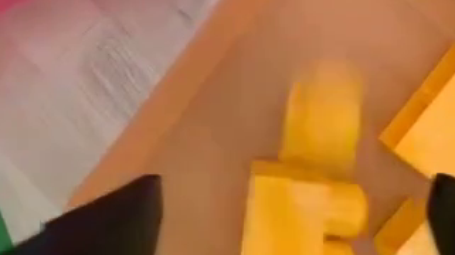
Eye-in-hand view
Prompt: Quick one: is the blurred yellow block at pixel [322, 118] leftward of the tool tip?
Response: No

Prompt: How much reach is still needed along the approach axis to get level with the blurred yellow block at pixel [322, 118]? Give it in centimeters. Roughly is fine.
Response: 12

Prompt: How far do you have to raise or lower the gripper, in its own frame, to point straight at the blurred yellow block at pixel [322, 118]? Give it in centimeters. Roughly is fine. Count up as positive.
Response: -3

